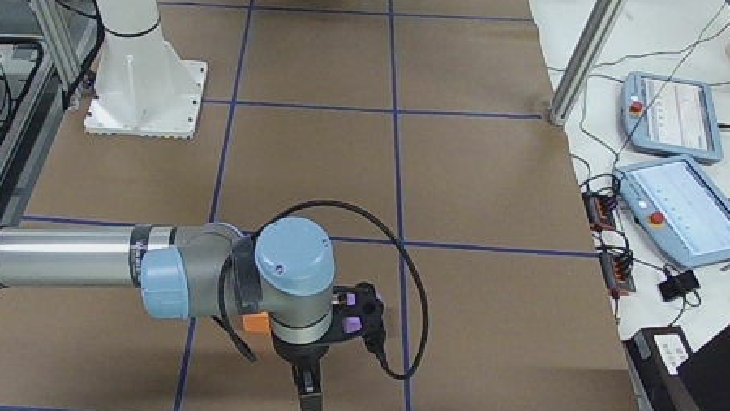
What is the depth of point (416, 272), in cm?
118.8
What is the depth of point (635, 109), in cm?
156.1
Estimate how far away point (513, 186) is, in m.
1.326
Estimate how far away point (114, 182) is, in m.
1.326
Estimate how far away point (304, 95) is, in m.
1.498
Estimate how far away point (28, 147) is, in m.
2.530
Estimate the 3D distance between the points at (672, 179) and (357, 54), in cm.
83.2
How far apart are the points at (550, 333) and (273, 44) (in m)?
1.019
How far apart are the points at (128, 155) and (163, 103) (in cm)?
16.2
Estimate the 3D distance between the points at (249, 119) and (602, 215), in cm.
85.3
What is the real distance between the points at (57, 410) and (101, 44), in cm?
79.5
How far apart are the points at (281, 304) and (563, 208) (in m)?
0.913
